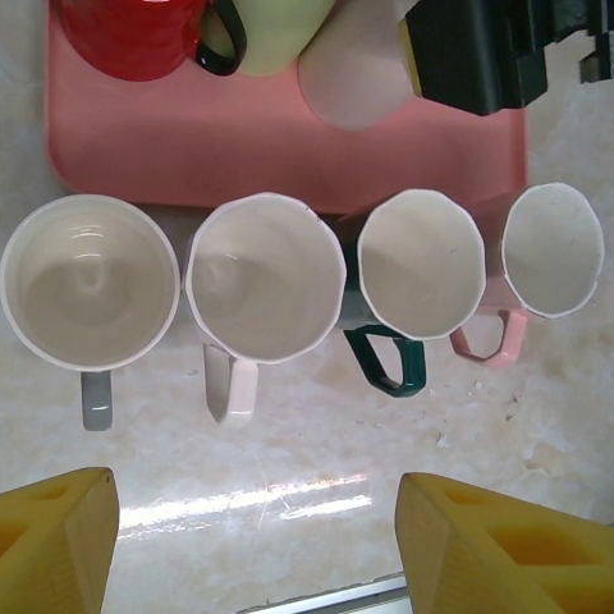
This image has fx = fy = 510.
Input: In which horizontal direction in the image should the gripper be moved to increase its clearance from the red mug at pixel x=132, y=39?
Output: right
Input: The grey handle is fixed in place; which horizontal direction should the pink tray at pixel x=192, y=137 be shifted to reach it?
Output: left
Input: To get to the white mug at pixel x=90, y=271 in this view, which way must the pink tray at pixel x=192, y=137 slide, left or right?
Output: left
Input: Should the gripper move up or down in the image if it needs to get closer to the red mug at pixel x=132, y=39?
Output: up
